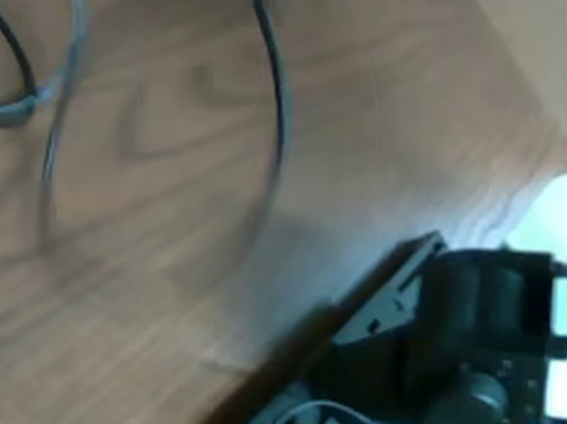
Question: How far does the camera sit from the spot at 276,390?
A: 1054 millimeters
B: 4560 millimeters
C: 2193 millimeters
D: 507 millimeters
Answer: D

Question: How far does the camera sit from the spot at 531,87?
A: 220 millimeters
B: 358 millimeters
C: 582 millimeters
D: 945 millimeters
Answer: D

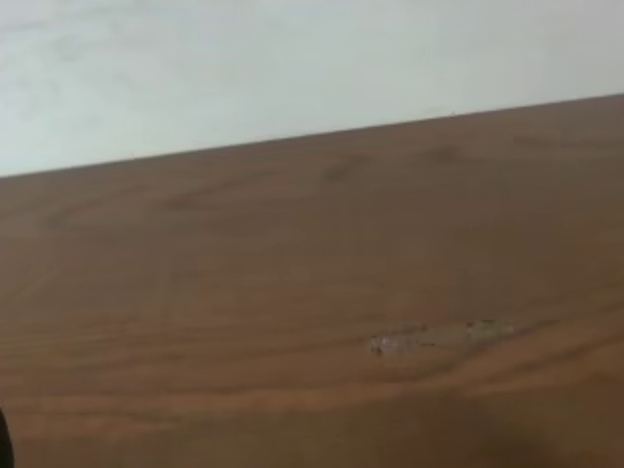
Question: How far does the camera sit from the spot at 265,156?
A: 584 millimeters
B: 238 millimeters
C: 373 millimeters
D: 152 millimeters
Answer: A

Question: How far does the camera sit from the spot at 285,447?
A: 307 millimeters
B: 1313 millimeters
C: 809 millimeters
D: 499 millimeters
Answer: A

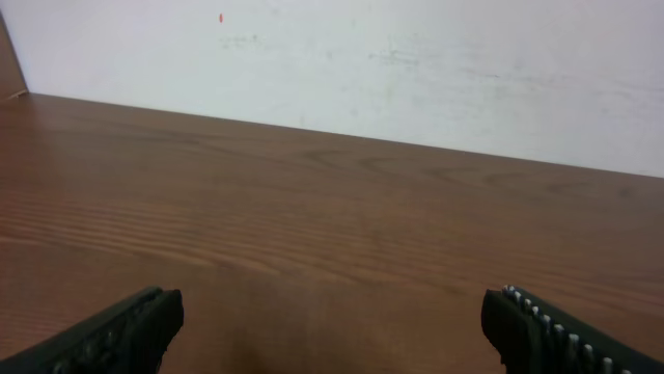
Question: How far does the camera sit from the spot at 639,262?
A: 406 millimeters
B: 213 millimeters
Answer: A

Question: How far does the camera sit from the spot at 171,311?
A: 97 millimeters
B: 56 millimeters
C: 19 millimeters
D: 33 millimeters
Answer: A

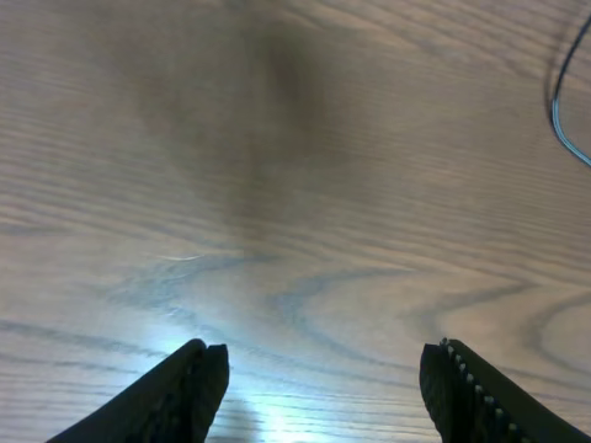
Question: How far does the camera sit from the spot at 534,293?
A: 321 millimeters
B: 583 millimeters
C: 177 millimeters
Answer: A

Question: How far does the camera sit from the spot at 445,246?
A: 314 millimeters
B: 1107 millimeters
C: 590 millimeters
D: 167 millimeters
Answer: A

